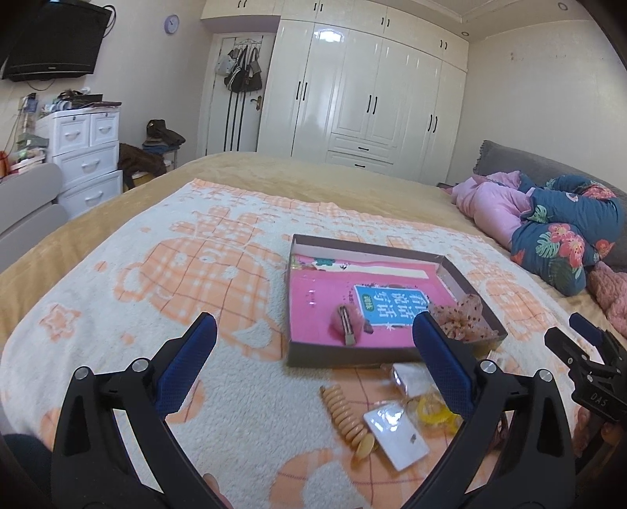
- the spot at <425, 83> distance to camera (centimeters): 213.4
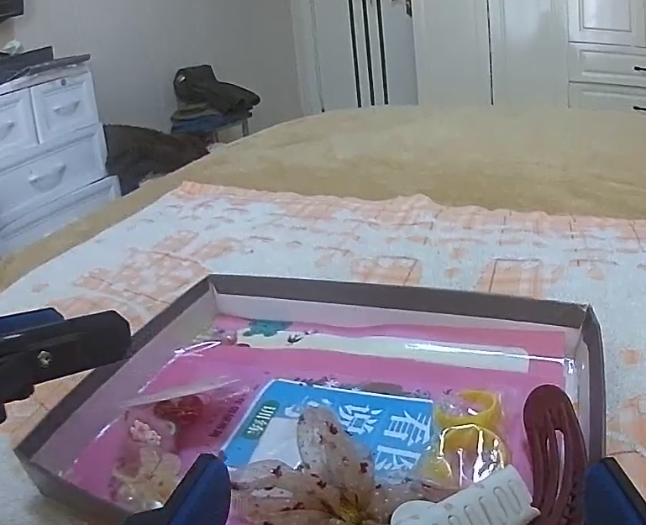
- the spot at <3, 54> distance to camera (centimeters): 137.9
